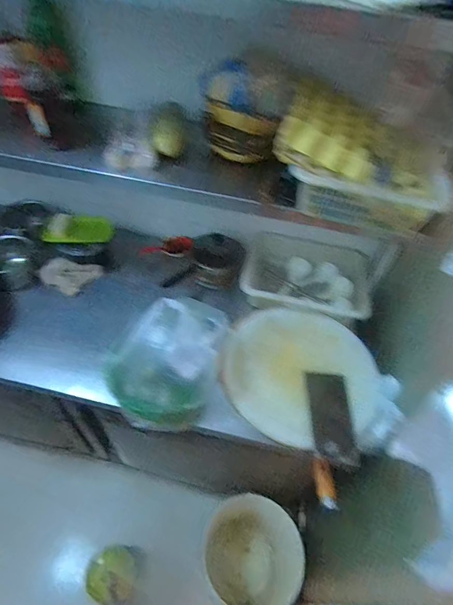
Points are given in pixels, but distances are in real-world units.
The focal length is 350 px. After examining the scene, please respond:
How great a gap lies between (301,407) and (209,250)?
53.9cm

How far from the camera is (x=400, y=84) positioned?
71.7 centimetres

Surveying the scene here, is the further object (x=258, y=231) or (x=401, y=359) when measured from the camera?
(x=258, y=231)

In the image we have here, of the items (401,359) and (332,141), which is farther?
(401,359)

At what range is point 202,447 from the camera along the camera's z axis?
1414 millimetres

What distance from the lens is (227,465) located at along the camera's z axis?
4.630ft

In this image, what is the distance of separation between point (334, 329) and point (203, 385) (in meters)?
0.404

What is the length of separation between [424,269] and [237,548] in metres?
1.160

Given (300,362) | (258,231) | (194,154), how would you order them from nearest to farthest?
(194,154), (300,362), (258,231)

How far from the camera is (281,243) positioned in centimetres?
116.2

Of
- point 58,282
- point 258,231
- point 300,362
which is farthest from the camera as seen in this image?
point 258,231

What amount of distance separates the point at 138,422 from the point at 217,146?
64.4 centimetres

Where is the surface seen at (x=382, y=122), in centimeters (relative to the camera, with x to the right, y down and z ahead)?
(33.0, -38.0, 74.1)

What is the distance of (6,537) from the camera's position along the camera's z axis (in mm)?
1558

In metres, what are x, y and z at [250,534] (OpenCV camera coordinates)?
(0.087, 0.856, 1.301)

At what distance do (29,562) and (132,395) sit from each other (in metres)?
1.255

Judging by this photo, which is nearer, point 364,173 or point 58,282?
point 364,173

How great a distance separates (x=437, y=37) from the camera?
0.661 meters

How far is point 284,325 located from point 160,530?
98.5 cm

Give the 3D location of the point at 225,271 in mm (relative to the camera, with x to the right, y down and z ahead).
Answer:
(-2, -91, 1040)

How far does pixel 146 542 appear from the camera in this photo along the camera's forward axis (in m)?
1.329

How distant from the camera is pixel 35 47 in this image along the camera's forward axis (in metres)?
0.745

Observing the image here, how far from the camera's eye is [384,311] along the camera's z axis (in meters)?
0.945
